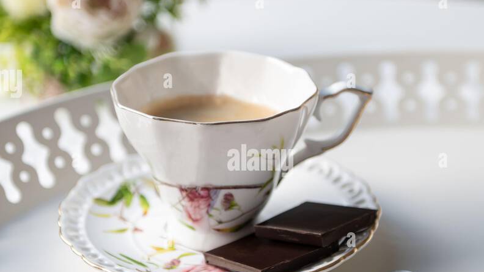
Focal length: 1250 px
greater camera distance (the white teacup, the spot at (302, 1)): The spot at (302, 1)
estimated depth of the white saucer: 53.2cm
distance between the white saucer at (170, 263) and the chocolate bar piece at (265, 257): 4.5cm
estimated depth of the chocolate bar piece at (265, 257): 51.2cm
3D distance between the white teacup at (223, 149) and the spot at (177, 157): 2.1cm
